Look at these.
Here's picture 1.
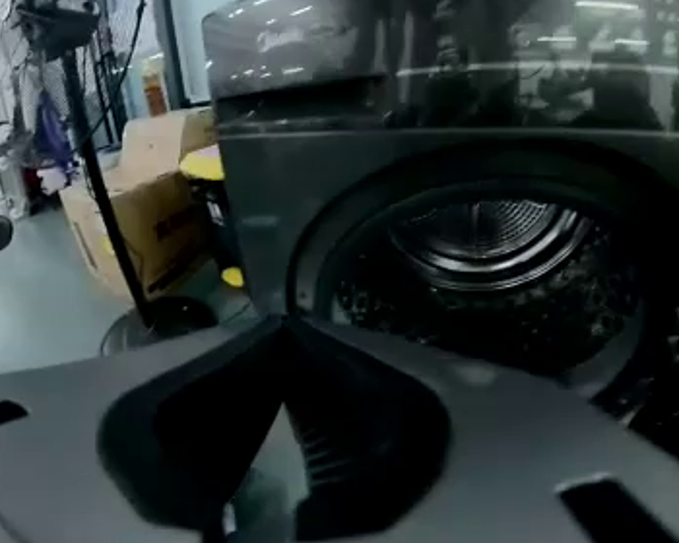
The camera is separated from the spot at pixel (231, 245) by 41.6 inches.
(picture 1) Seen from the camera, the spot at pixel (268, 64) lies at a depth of 8.1 inches.
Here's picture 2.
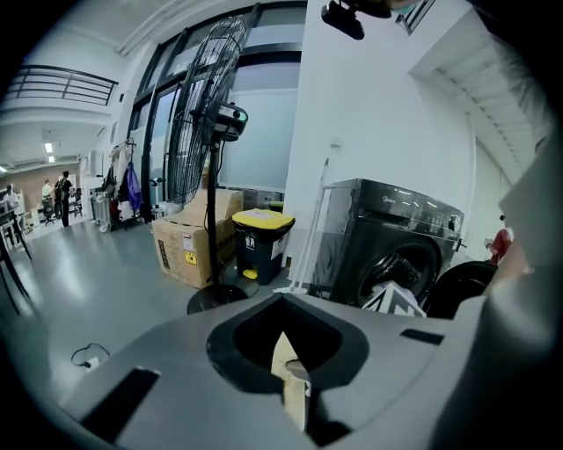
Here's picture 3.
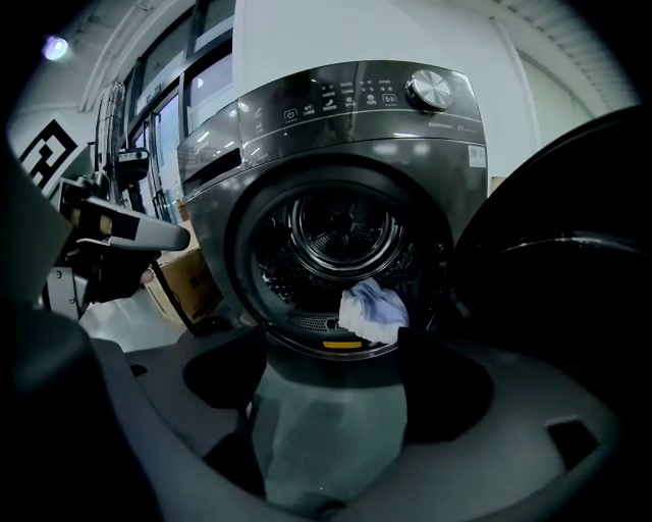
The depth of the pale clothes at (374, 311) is 12.9 inches.
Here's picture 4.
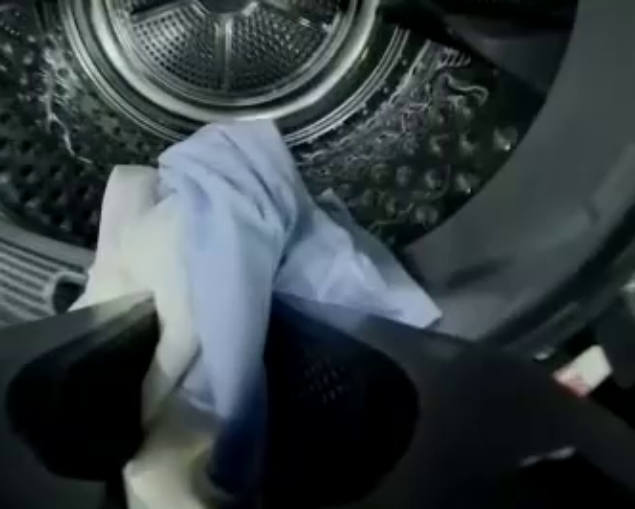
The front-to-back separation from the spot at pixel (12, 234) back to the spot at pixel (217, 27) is 8.7 inches.
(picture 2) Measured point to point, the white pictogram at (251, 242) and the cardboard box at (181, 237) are 19.1 inches apart.
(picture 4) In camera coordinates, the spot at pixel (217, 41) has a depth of 14.4 inches.
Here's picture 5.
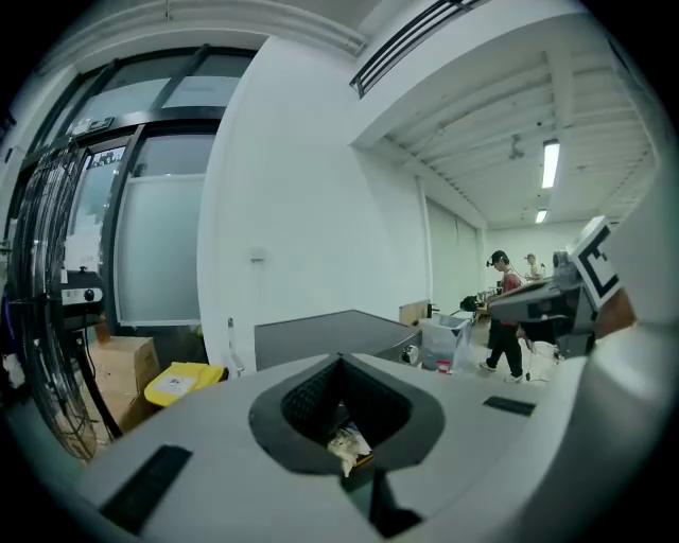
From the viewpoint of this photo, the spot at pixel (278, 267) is 41.2 inches away.
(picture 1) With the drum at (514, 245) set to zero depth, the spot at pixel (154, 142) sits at 14.3 inches.
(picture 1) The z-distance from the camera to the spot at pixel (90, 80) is 60.5 inches.
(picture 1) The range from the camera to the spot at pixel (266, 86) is 8.6 inches.
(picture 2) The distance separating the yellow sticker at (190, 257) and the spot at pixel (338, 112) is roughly 64.7 inches.
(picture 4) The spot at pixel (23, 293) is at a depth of 5.2 inches.
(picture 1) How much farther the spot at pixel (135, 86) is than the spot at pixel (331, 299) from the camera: 44.9 inches.
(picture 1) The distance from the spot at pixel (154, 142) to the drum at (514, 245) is 56.1 inches.
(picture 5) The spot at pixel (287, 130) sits 41.7 inches from the camera.
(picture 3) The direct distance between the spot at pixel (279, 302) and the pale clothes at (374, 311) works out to 10.5 inches.
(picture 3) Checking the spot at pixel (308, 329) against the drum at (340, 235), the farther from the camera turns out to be the drum at (340, 235).
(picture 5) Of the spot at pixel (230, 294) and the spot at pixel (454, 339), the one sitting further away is the spot at pixel (454, 339).
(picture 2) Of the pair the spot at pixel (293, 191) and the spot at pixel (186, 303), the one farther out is the spot at pixel (293, 191).
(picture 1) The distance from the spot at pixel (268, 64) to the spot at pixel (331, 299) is 10.7 inches.
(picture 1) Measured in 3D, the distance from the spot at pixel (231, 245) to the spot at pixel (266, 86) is 35.7 inches.
